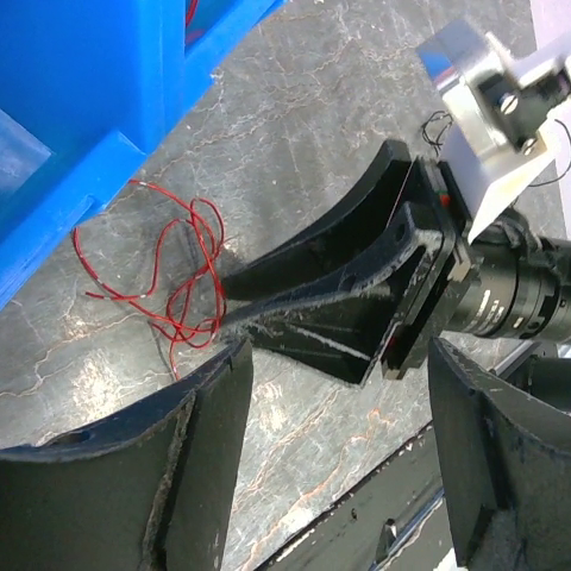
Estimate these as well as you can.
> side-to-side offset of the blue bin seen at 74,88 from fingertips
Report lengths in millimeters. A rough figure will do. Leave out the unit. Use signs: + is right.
-92
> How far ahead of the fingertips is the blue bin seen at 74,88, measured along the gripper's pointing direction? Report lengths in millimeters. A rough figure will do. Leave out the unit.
76
